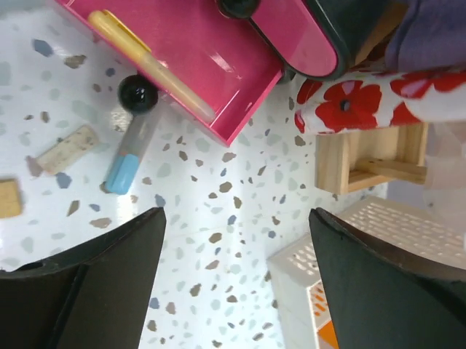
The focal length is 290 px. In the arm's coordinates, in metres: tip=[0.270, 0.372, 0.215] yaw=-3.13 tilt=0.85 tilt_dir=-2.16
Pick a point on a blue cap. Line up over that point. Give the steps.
Blue cap: pixel (125, 166)
Going straight down, the gripper lands at: (141, 165)
Gap right in the picture ~ -0.018 m
Gap up in the picture ~ 0.001 m
Picture right, in the arm's axes = (cos(yaw), sin(yaw)) = (cos(-3.13), sin(-3.13)) = (-1.000, -0.012)
Picture up, in the arm's axes = (-sin(yaw), cos(yaw)) = (0.012, -1.000)
Move = gap right * picture right + gap up * picture up = -0.018 * (-1.000, -0.012) + 0.001 * (0.012, -1.000) = (0.018, -0.001) m
New position = tip + move = (0.270, 0.372) + (0.018, -0.001) = (0.288, 0.371) m
Distance to move = sqrt(0.018**2 + (-0.001)**2) = 0.018 m
Already lined up (within 0.02 m)? 0.018 < 0.02, so yes
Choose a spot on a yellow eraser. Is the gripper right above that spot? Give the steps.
Yellow eraser: pixel (10, 201)
Going straight down, the gripper lands at: (141, 165)
Gap right in the picture ~ -0.117 m
Gap up in the picture ~ -0.022 m
Picture right, in the arm's axes = (cos(yaw), sin(yaw)) = (cos(-3.13), sin(-3.13)) = (-1.000, -0.012)
Picture up, in the arm's axes = (-sin(yaw), cos(yaw)) = (0.012, -1.000)
Move = gap right * picture right + gap up * picture up = -0.117 * (-1.000, -0.012) + (-0.022) * (0.012, -1.000) = (0.117, 0.023) m
New position = tip + move = (0.270, 0.372) + (0.117, 0.023) = (0.387, 0.395) m
Distance to move = sqrt(0.117**2 + 0.023**2) = 0.119 m
Lined up (within 0.02 m)? 0.119 >= 0.02, so no
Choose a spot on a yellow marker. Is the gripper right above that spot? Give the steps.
Yellow marker: pixel (104, 22)
Going straight down, the gripper lands at: (141, 165)
Gap right in the picture ~ -0.039 m
Gap up in the picture ~ 0.114 m
Picture right, in the arm's axes = (cos(yaw), sin(yaw)) = (cos(-3.13), sin(-3.13)) = (-1.000, -0.012)
Picture up, in the arm's axes = (-sin(yaw), cos(yaw)) = (0.012, -1.000)
Move = gap right * picture right + gap up * picture up = -0.039 * (-1.000, -0.012) + 0.114 * (0.012, -1.000) = (0.040, -0.114) m
New position = tip + move = (0.270, 0.372) + (0.040, -0.114) = (0.310, 0.258) m
Distance to move = sqrt(0.040**2 + (-0.114)**2) = 0.121 m
Lined up (within 0.02 m)? 0.121 >= 0.02, so no
